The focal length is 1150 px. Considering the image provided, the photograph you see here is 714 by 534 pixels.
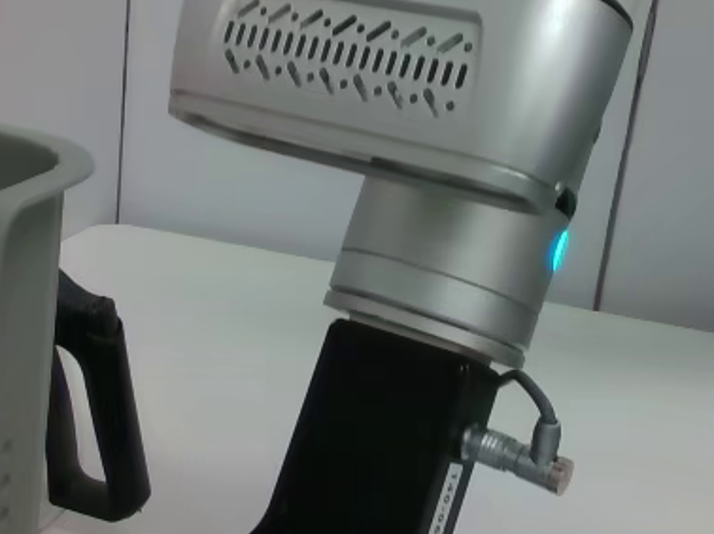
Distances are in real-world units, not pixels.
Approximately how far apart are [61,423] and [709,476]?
0.340 m

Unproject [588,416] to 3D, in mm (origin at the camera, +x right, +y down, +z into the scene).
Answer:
(134, 86, 666)

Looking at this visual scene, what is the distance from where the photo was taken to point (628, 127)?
822mm

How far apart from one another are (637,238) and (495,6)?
0.629m

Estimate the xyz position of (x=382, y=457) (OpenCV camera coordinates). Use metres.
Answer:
(0.006, 0.045, 0.272)

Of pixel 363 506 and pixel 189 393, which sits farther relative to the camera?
pixel 189 393

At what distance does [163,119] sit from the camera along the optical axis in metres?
0.900

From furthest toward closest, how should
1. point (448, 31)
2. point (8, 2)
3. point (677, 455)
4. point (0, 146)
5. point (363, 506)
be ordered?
1. point (8, 2)
2. point (677, 455)
3. point (0, 146)
4. point (363, 506)
5. point (448, 31)

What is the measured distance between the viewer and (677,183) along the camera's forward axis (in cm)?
82.5

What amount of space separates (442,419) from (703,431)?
0.443 metres

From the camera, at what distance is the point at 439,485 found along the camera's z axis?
10.57 inches

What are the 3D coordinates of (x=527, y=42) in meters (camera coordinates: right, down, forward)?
(0.035, -0.047, 0.237)

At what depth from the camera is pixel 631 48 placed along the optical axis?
0.807 metres

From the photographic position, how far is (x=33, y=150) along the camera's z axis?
33.9 cm

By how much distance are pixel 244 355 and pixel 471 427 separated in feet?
1.421

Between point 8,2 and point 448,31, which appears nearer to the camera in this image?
point 448,31

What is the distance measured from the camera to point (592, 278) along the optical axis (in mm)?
856

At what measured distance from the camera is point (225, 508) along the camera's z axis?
0.526 m

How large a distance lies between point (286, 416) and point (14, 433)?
1.020ft

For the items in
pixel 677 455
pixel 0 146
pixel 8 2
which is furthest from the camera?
pixel 8 2

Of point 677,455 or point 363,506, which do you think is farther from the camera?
point 677,455

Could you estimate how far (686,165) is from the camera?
820mm

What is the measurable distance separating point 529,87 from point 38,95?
61.8 centimetres
